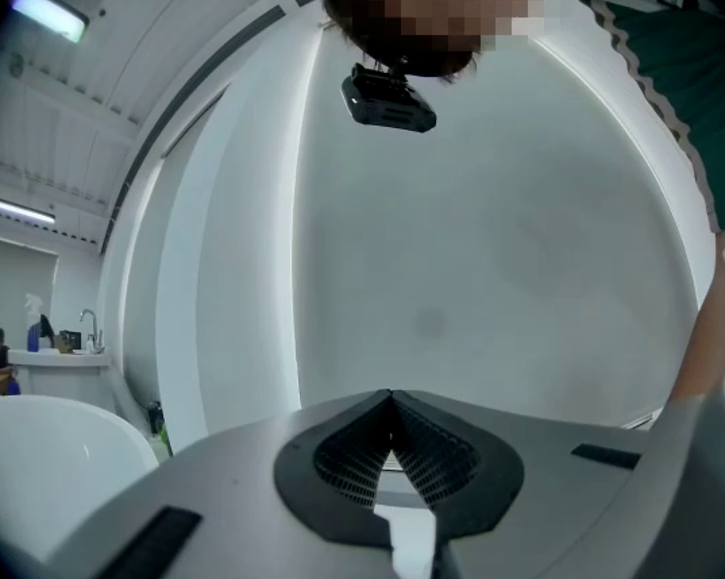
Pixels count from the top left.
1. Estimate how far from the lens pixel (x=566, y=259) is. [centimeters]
20.7
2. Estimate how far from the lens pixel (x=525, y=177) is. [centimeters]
24.0
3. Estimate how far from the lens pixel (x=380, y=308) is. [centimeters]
32.4
